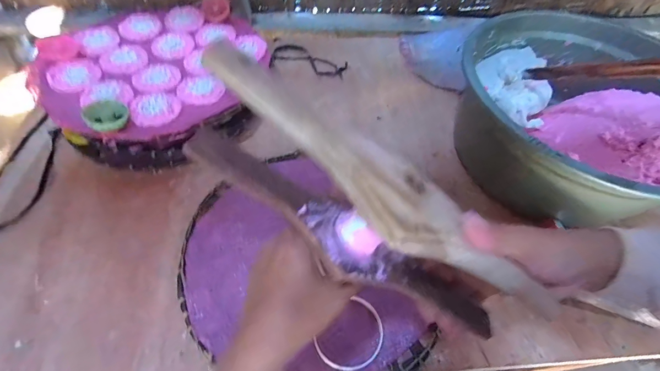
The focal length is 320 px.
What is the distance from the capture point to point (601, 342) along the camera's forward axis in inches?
17.41

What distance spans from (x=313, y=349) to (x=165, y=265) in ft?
0.81

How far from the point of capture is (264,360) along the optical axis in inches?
8.52

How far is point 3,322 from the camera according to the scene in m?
0.41

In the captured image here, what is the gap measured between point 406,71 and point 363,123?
0.657 feet

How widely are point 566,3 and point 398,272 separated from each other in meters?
1.10

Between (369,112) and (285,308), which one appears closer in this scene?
(285,308)

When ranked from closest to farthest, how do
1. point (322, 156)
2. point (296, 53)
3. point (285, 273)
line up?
point (322, 156), point (285, 273), point (296, 53)

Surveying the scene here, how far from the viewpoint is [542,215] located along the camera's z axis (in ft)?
1.75

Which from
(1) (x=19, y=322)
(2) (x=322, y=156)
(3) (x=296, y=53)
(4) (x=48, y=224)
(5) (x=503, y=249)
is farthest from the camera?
(3) (x=296, y=53)

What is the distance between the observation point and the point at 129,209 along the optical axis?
513 mm

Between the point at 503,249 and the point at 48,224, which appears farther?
the point at 48,224

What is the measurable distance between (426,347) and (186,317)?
12.23 inches

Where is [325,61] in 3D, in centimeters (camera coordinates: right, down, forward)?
(-1.1, -29.3, 76.0)

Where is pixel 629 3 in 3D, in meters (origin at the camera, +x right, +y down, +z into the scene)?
(0.909, -0.555, 0.980)

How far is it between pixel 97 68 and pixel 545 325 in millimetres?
843

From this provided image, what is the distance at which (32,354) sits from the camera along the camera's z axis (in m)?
0.39

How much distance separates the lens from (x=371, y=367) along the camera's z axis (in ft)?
1.31

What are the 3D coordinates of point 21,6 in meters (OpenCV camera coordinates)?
(-0.830, -0.482, 0.868)

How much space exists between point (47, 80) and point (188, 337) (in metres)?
0.51

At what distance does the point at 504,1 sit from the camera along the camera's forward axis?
0.92 meters

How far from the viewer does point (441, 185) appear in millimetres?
596

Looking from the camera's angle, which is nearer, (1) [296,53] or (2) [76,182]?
(2) [76,182]
